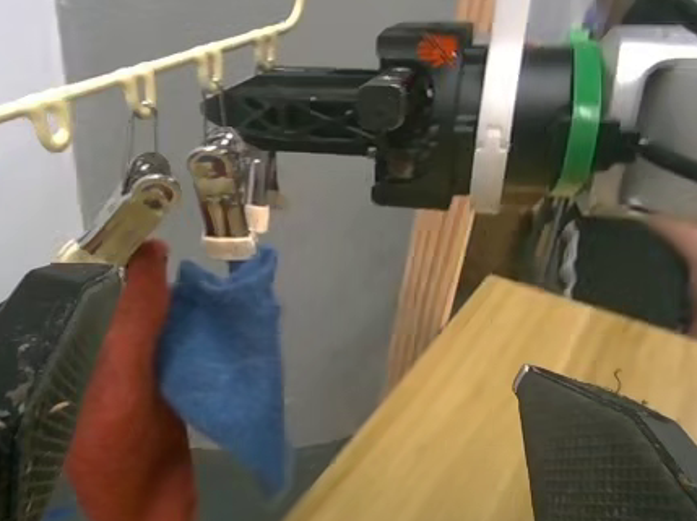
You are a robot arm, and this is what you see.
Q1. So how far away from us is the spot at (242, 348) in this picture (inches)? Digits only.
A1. 10

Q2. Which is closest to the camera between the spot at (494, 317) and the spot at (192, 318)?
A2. spot at (192, 318)

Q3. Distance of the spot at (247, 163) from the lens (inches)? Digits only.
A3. 9

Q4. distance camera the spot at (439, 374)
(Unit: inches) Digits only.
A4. 19

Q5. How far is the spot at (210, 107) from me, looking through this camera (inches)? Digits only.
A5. 9

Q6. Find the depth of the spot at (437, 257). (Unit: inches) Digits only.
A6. 21

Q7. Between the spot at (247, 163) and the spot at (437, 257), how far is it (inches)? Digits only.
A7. 13

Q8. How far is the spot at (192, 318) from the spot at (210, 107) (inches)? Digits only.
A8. 3

